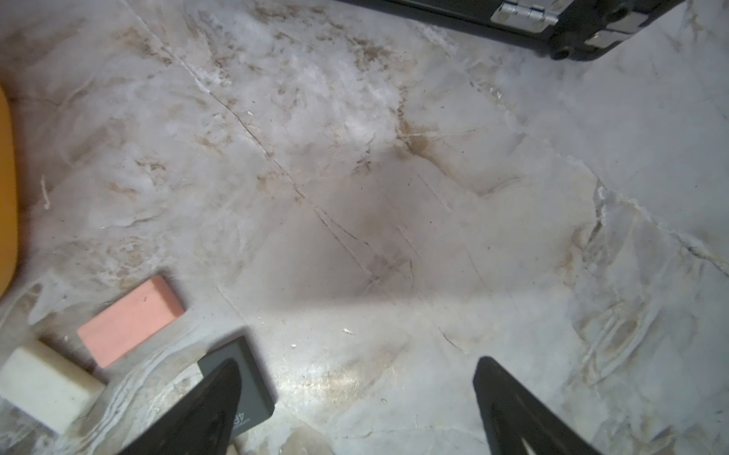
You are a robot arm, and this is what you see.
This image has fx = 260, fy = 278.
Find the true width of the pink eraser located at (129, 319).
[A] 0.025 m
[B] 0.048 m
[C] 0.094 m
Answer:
A
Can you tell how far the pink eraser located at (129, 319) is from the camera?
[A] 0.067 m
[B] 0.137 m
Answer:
B
